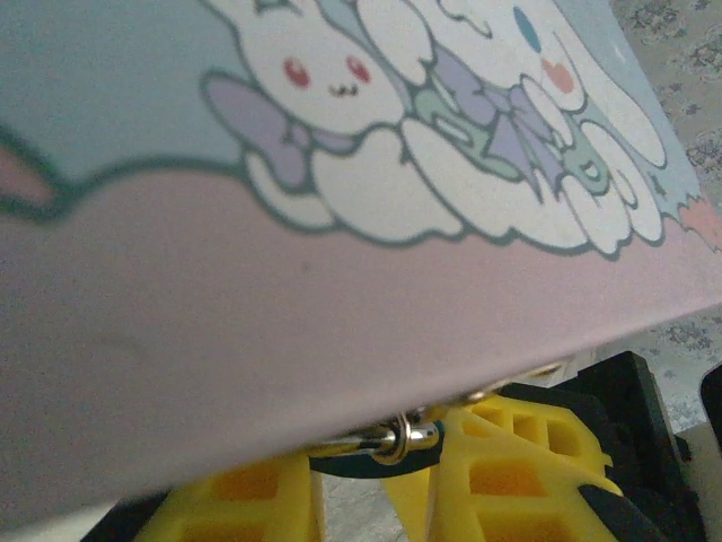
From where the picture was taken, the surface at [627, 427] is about 0.148 meters away.
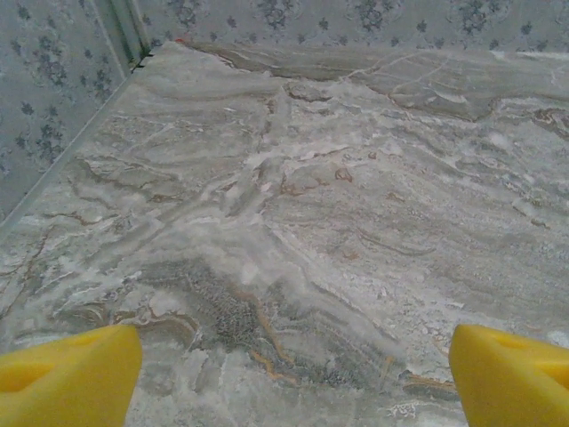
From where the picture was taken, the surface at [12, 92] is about 0.317 meters away.
